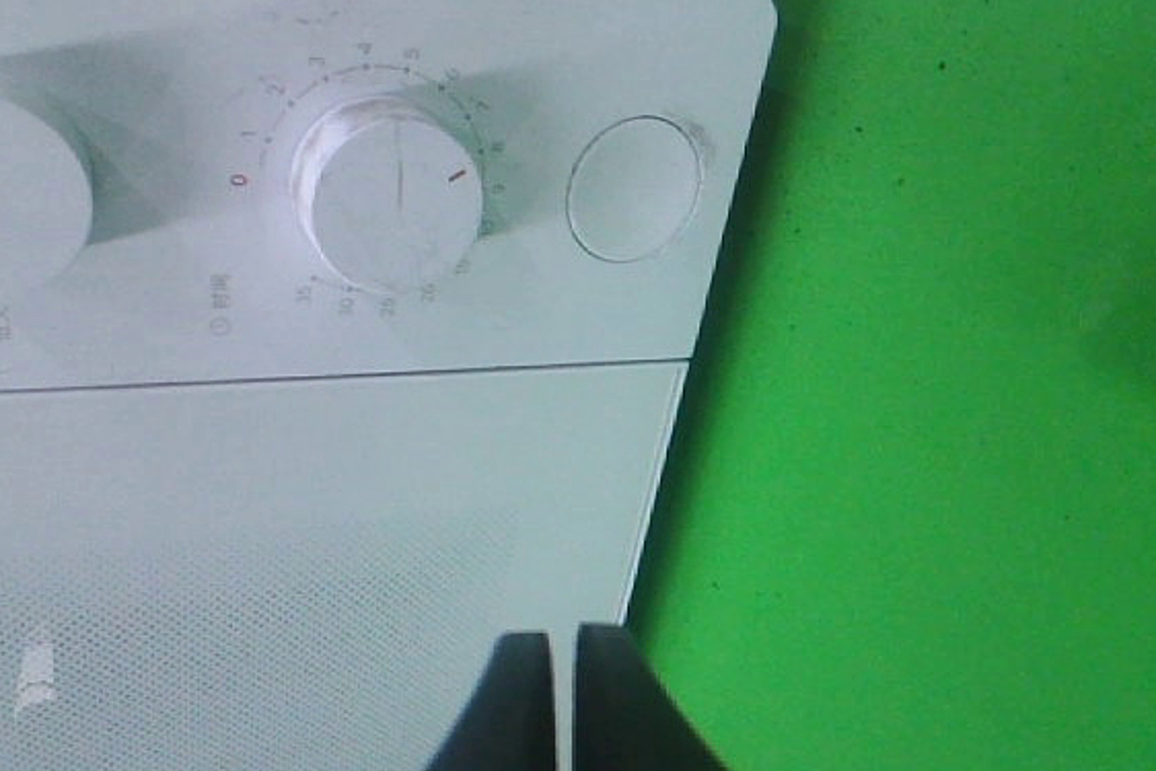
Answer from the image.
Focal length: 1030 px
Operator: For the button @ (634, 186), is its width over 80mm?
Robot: No.
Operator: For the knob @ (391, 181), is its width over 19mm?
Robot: Yes.
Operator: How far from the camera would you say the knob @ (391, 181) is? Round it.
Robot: The distance between the lens and the knob @ (391, 181) is 20cm.
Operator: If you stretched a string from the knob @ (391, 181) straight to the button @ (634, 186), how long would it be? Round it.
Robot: As the crow flies, the knob @ (391, 181) to the button @ (634, 186) is 6cm.
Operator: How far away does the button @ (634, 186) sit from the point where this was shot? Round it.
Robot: In this image, the depth of the button @ (634, 186) is roughly 24cm.
